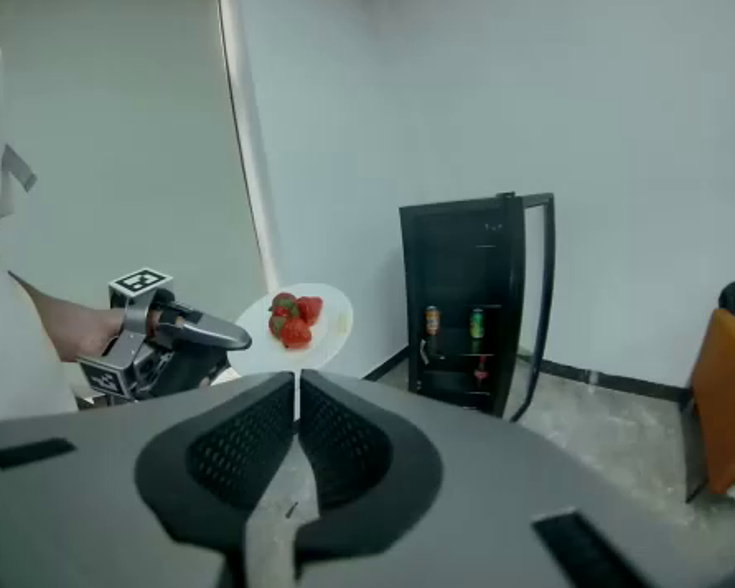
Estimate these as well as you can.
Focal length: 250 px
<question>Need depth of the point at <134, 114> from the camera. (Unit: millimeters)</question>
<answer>about 500 mm</answer>
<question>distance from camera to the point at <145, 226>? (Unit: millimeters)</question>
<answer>about 653 mm</answer>
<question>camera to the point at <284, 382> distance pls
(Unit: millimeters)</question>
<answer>about 97 mm</answer>
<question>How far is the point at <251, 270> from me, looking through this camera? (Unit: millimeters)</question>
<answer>about 998 mm</answer>
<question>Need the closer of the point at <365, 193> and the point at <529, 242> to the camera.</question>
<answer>the point at <529, 242></answer>
